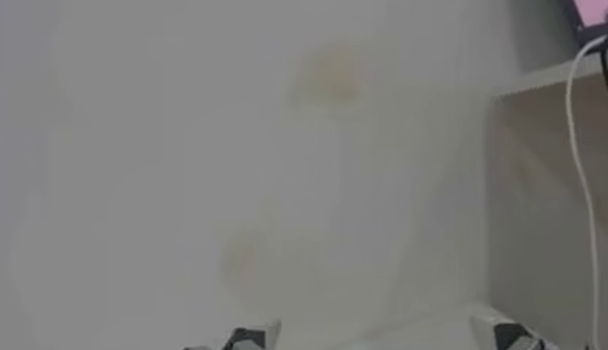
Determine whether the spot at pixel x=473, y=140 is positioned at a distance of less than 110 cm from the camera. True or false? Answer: true
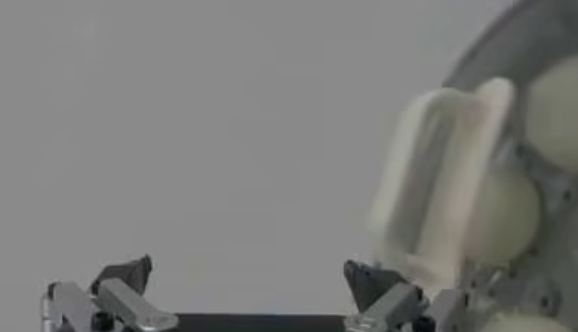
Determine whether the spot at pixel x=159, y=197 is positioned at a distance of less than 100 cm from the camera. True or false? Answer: true
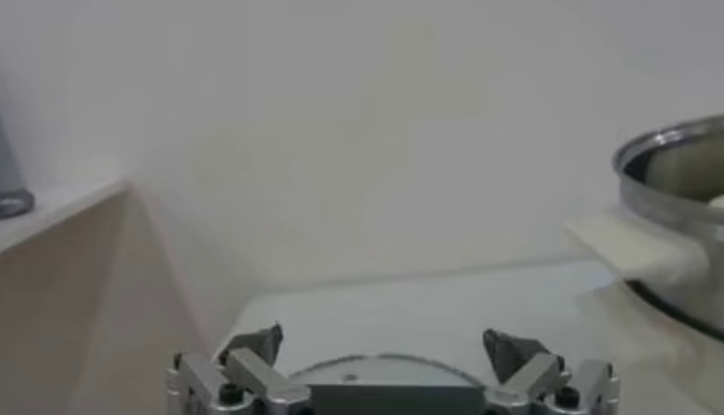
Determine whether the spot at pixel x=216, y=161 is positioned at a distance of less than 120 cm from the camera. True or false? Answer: true
